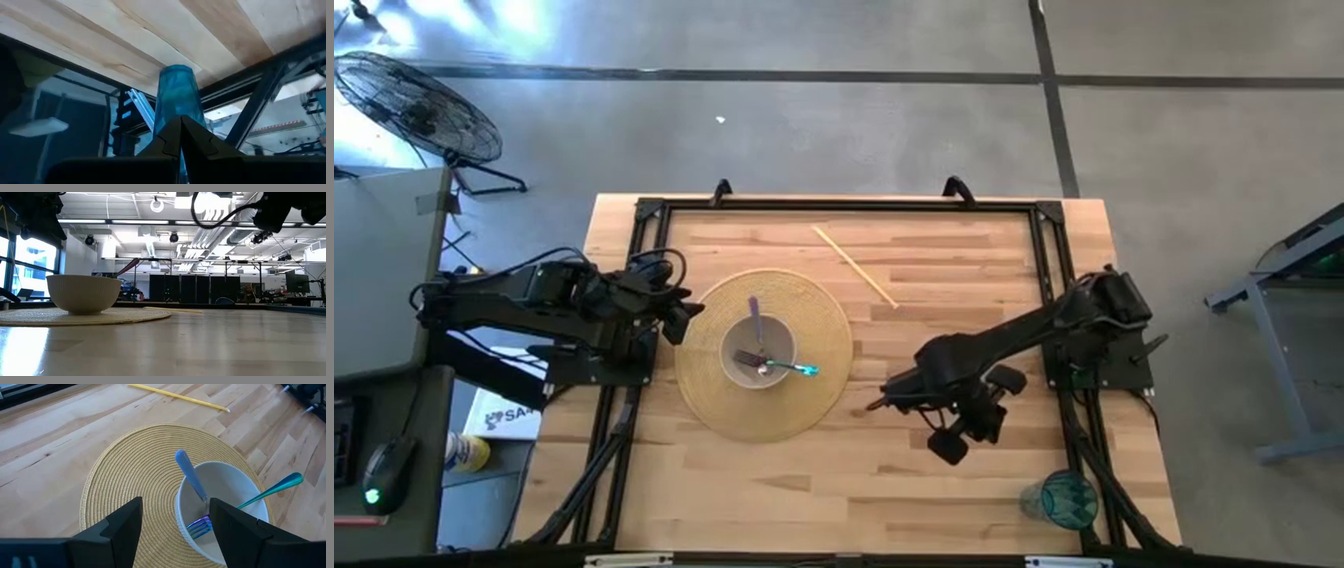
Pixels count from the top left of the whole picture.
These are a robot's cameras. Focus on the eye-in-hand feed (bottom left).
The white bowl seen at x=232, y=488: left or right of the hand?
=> Right.
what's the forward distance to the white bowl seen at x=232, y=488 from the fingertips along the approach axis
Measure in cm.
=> 20.3 centimeters.
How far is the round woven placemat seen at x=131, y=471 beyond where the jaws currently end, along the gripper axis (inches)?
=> 8.6 inches.
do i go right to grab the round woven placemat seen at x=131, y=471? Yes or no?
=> No.
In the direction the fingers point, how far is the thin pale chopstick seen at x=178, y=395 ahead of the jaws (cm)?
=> 41.4 centimeters.
